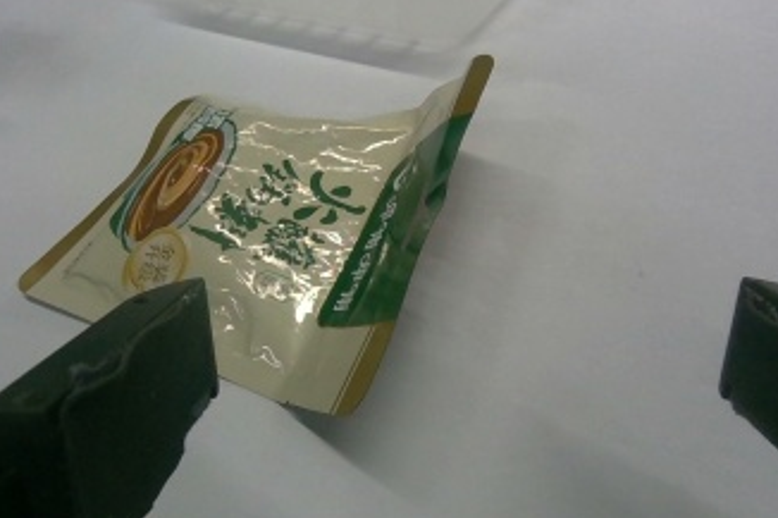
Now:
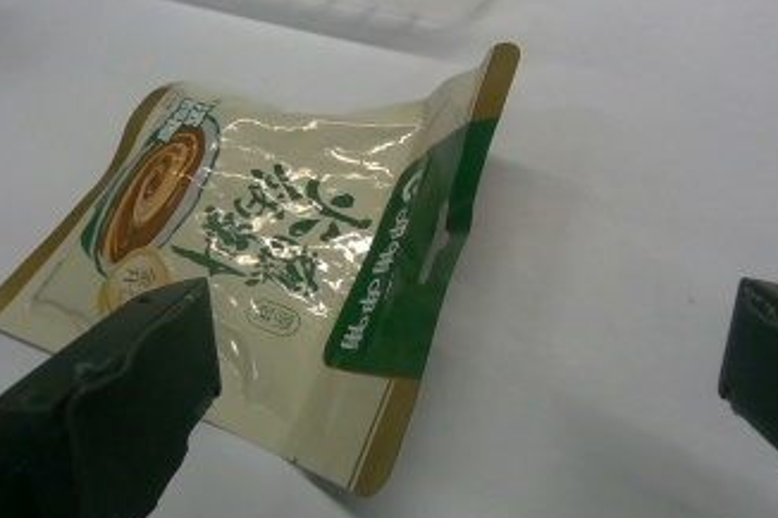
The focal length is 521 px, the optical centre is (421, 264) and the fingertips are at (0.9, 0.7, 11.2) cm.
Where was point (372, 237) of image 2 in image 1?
[365, 220]
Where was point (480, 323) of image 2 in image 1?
[454, 292]
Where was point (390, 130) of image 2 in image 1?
[385, 132]
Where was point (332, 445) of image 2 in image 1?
[320, 385]
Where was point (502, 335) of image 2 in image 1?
[473, 303]
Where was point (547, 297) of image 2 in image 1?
[515, 271]
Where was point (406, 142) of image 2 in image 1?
[399, 142]
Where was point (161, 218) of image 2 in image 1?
[181, 203]
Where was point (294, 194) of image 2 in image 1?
[299, 185]
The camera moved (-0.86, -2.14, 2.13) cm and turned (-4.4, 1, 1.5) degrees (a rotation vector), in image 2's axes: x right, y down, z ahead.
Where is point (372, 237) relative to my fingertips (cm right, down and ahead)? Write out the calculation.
In image 1: (365, 220)
Lens distortion: small
Corrected for the turn = (365, 220) rotated by (4.4, -1, -1.5) degrees = (354, 181)
Shift in y = 181 - 237 = -56 px
Pixels from centre = 181 - 264 = -83 px
Depth = (focal length * move down - pixels from centre * move ahead) / shift = (521 * (-2.14) - (-83) * 2.13) / (-56) = (-1114.94 - (-176.79)) / (-56) = -938.15 / (-56) = 16.8 cm
Right of the camera = (x - centre x) * depth / focal length = (372 - 421) * 16.8 / 521 = -1.6 cm
Down from the camera = (y - centre y) * depth / focal length = (237 - 264) * 16.8 / 521 = -0.9 cm
From the fingertips = (right, down, depth) - fingertips = (-1.6, -0.9, 16.8) - (0.9, 0.7, 11.2) = (-2.5, -1.6, 5.6) cm
Would closing now pinch that exact spot? no
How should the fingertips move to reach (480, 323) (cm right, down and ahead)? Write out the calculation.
In image 1: (454, 292)
Lens distortion: small
Corrected for the turn = (454, 292) rotated by (4.4, -1, -1.5) degrees = (445, 251)
Shift in y = 251 - 323 = -72 px
Pixels from centre = 251 - 264 = -13 px
Depth = (focal length * move down - pixels from centre * move ahead) / shift = (521 * (-2.14) - (-13) * 2.13) / (-72) = (-1114.94 - (-27.69)) / (-72) = -1087.25 / (-72) = 15.1 cm
Right of the camera = (x - centre x) * depth / focal length = (480 - 421) * 15.1 / 521 = 1.7 cm
Down from the camera = (y - centre y) * depth / focal length = (323 - 264) * 15.1 / 521 = 1.7 cm
From the fingertips = (right, down, depth) - fingertips = (1.7, 1.7, 15.1) - (0.9, 0.7, 11.2) = (0.8, 1.0, 3.9) cm
Would closing now pinch that exact spot? no
